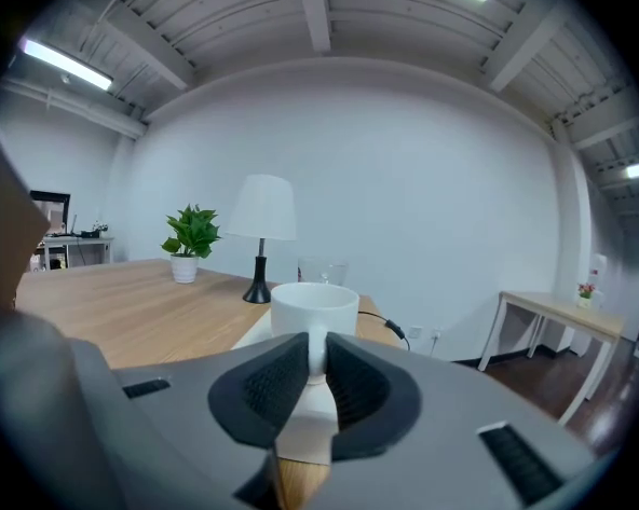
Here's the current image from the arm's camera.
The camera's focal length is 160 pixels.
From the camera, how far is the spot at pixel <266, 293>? That's 19.0 in.
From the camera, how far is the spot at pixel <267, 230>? That's 14.9 in.
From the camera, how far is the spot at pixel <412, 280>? That's 39.7 in.
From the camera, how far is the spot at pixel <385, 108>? That's 36.9 in.
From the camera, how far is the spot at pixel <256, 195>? That's 15.0 in.
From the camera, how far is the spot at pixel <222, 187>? That's 47.1 in.
